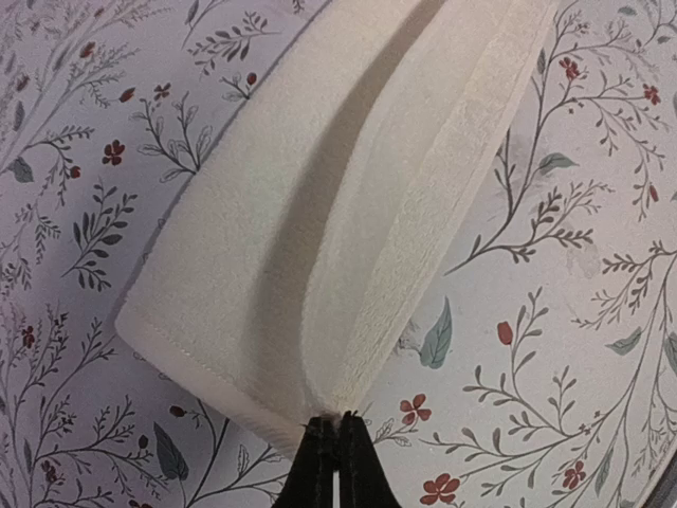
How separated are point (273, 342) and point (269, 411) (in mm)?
32

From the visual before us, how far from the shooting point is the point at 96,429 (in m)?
0.155

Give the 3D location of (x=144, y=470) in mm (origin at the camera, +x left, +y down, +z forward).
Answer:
(103, 119, 150)

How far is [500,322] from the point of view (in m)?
0.152

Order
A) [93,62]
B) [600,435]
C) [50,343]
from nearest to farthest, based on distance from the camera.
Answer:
[600,435]
[50,343]
[93,62]

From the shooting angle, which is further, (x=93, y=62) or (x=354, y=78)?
(x=93, y=62)

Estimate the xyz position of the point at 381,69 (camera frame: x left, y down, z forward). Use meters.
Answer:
(-0.023, -0.091, 0.166)

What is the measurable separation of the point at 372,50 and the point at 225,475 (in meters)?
0.229

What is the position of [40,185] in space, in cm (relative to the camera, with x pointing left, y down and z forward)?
(19.2, -4.1, 17.8)

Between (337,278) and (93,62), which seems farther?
(93,62)

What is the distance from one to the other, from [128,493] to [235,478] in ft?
0.238

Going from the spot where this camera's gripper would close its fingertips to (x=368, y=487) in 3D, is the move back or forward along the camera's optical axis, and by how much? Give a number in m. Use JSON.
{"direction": "back", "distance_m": 0.033}

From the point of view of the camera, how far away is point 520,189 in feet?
0.527

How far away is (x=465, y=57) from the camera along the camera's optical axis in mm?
166

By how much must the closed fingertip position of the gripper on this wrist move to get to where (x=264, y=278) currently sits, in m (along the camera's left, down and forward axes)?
(0.031, -0.039, 0.061)

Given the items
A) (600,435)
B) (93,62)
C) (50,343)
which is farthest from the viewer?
(93,62)

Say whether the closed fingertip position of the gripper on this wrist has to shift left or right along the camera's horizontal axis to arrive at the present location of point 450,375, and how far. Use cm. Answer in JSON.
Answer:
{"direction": "right", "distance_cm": 5.1}

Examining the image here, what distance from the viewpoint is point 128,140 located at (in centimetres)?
17.7

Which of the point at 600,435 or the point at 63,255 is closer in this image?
the point at 600,435

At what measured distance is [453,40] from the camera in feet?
0.548

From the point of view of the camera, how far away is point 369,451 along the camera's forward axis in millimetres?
74

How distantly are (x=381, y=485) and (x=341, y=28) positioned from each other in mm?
201

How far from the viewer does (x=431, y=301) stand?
155 mm

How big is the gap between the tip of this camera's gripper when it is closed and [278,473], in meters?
0.082

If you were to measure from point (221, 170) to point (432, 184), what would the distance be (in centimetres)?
9.8

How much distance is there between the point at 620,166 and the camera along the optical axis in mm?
159
